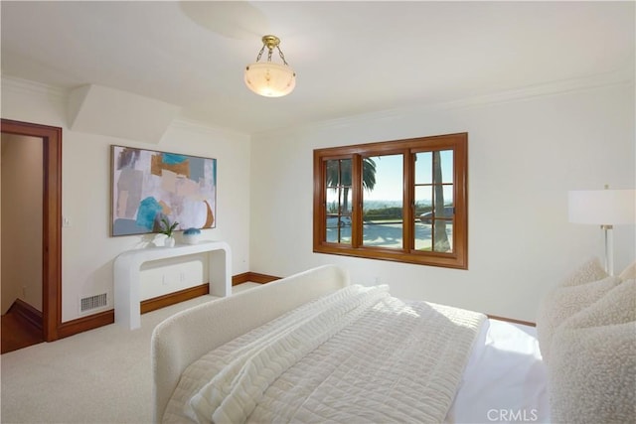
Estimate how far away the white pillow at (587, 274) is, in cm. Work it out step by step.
Edge pixels: (559, 285), (604, 267)
Physical size ~ 25.9 cm
Size in the image = sqrt((604 - 559)**2 + (285 - 267)**2) = 48 px
Focal length ~ 320 px
Distance from the camera = focal length * physical size / size in the image = 320 * 25.9 / 48 = 172.7 cm
